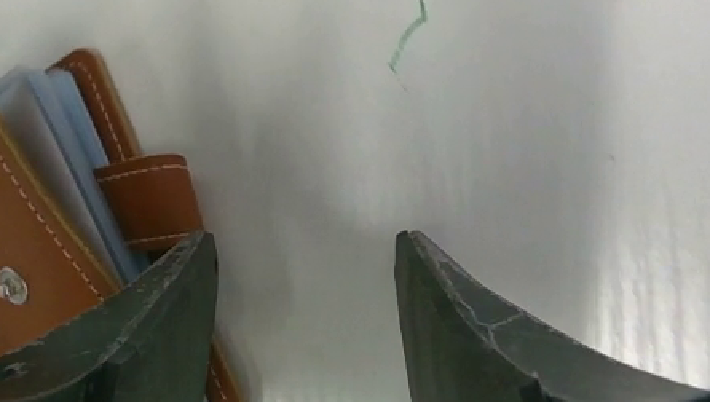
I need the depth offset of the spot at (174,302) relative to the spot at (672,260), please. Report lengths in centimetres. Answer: -3.9
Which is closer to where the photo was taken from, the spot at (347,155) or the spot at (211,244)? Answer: spot at (211,244)
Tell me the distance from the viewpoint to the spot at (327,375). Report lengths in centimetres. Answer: 15.9
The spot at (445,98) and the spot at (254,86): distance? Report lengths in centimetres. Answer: 4.5
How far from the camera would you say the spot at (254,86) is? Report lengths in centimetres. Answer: 16.2
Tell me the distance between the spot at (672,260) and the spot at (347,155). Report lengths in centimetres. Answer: 7.0
